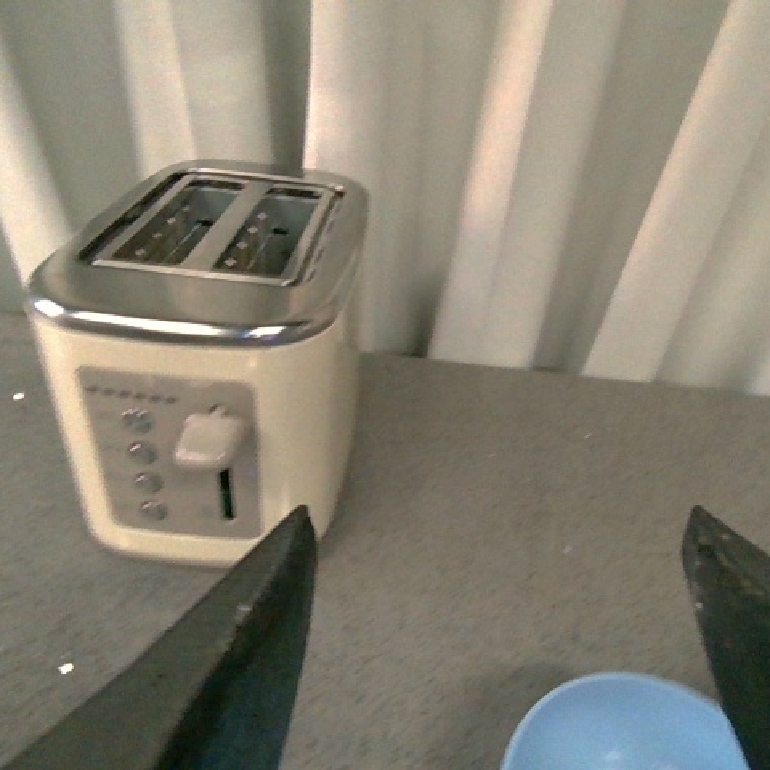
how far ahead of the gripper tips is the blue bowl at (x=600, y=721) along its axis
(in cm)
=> About 10.4 cm along the axis.
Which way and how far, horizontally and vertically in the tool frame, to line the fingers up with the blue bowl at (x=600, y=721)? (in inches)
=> It's 2.8 in right and 8.4 in down.
